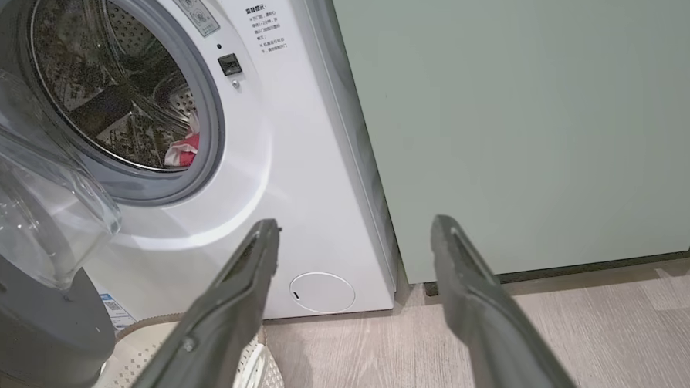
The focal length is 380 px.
does pixel (599, 75) sit further than 30 inches away from the lens
Return a boolean.
False

does pixel (561, 187) sit further than 13 inches away from the lens
Return a boolean.
True

does pixel (160, 312) sit further than 14 inches away from the lens
Return a boolean.
True

does pixel (639, 120) sit further than 30 inches away from the lens
Return a boolean.
False

does pixel (123, 286) sit further than 50 inches away from the lens
Return a boolean.
False

does pixel (607, 56) sit further than 23 inches away from the lens
Return a boolean.
False

